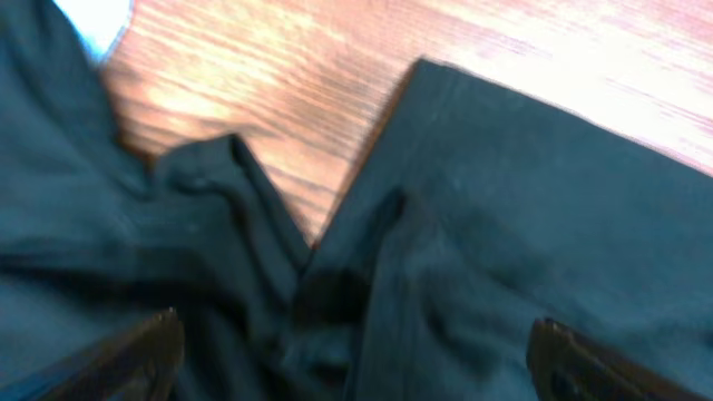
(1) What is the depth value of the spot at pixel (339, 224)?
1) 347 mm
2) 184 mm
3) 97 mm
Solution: 2
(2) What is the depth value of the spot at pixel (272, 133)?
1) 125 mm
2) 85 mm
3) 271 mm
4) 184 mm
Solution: 4
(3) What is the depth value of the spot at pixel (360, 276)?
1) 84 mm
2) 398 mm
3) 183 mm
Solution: 3
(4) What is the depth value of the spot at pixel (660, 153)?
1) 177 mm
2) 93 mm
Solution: 1
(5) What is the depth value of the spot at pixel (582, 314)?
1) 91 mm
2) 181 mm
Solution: 2
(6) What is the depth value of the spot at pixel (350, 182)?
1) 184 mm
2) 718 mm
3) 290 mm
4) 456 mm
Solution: 1
